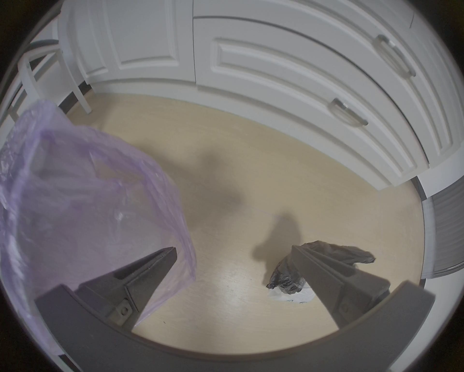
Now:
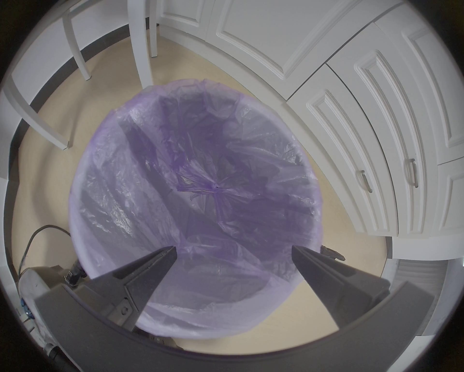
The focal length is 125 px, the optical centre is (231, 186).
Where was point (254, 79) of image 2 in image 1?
[164, 84]
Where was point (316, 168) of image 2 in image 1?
[280, 135]
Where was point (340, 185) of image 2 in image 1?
[323, 140]
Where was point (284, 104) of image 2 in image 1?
[198, 87]
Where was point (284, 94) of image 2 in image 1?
[189, 77]
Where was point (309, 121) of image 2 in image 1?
[228, 84]
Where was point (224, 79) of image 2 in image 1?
[143, 101]
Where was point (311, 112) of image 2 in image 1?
[222, 73]
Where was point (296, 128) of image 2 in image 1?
[227, 104]
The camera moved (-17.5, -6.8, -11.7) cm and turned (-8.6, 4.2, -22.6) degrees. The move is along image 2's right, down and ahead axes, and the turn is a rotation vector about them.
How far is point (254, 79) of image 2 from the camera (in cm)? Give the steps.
Match in image 1: (164, 84)
Lens distortion: too large to triangulate
Depth by eye ≈ 36.6 cm
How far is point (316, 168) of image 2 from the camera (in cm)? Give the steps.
Match in image 1: (280, 135)
Lens distortion: too large to triangulate
Depth by eye ≈ 46.3 cm
